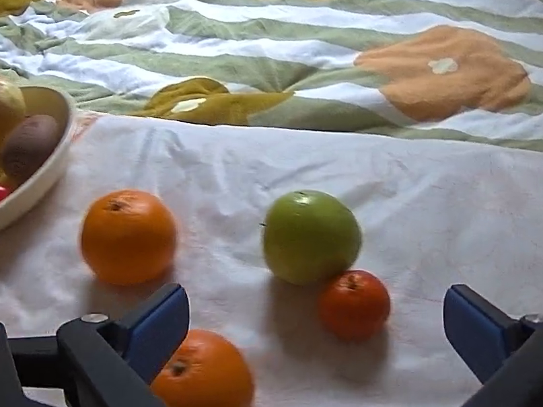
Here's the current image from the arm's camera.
Suppose a fan blew on the small tangerine at <354, 305> from the side that faces the centre of the picture. Which way would it get pushed, left or right? -> Right.
After a quarter turn clockwise of the image, which of the small tangerine at <354, 305> or the green apple lies closer to the left edge? -> The small tangerine.
A graduated filter darkens the photo progressively toward its bottom edge. Which of the small tangerine at <354, 305> or the green apple gets darkened more? -> The small tangerine.
